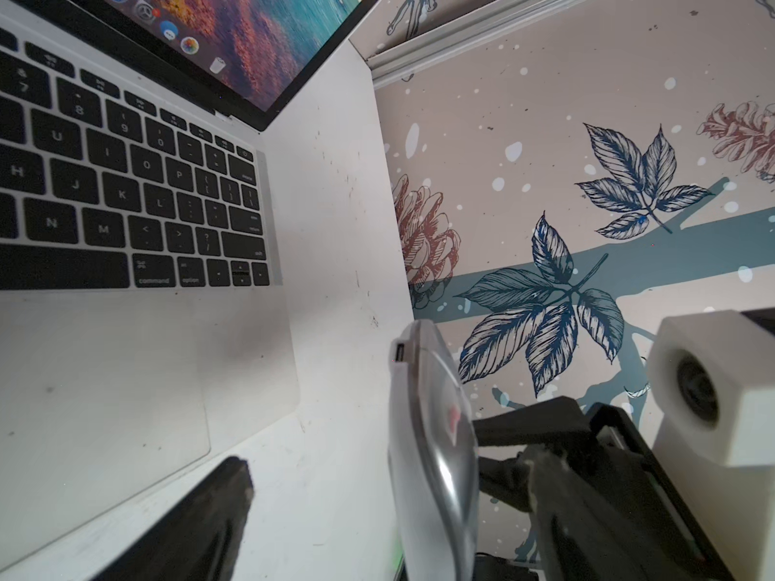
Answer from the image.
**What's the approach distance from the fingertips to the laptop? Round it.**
6 centimeters

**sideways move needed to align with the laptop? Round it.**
left: 13 centimeters

